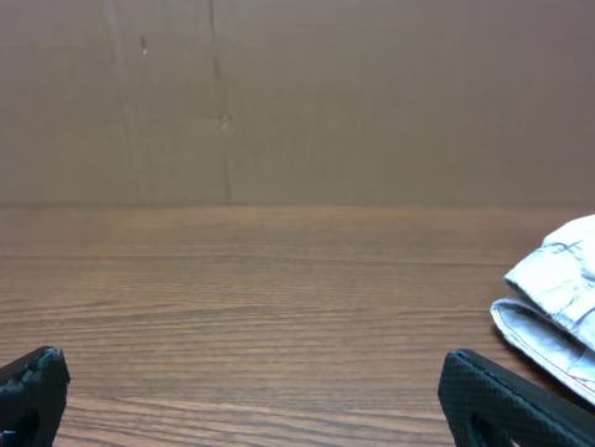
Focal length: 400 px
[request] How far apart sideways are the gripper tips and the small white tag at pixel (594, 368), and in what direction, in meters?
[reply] 0.237 meters right
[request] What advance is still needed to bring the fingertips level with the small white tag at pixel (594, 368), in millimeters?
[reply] 140 millimeters
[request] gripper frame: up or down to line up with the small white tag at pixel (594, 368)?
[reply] down
